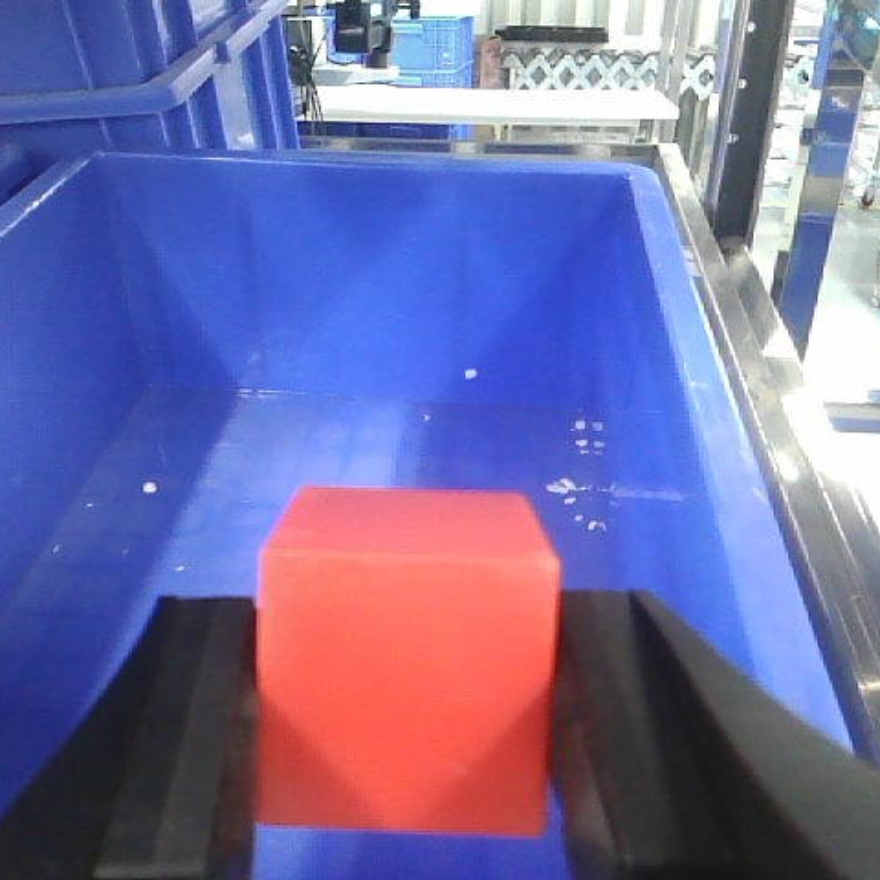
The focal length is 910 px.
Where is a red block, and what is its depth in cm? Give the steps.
Pixel: (411, 600)
Edges: (258, 654), (553, 665)
Apparent size = √((553 - 258)² + (665 - 654)²) = 295 px
Physical size ≈ 3.4 cm
Distance from the camera = focal length · physical size / apparent size = 910 · 3.4 / 295 = 10.5 cm
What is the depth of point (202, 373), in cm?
61.8
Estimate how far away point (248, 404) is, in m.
0.610
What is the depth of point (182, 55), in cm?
58.4
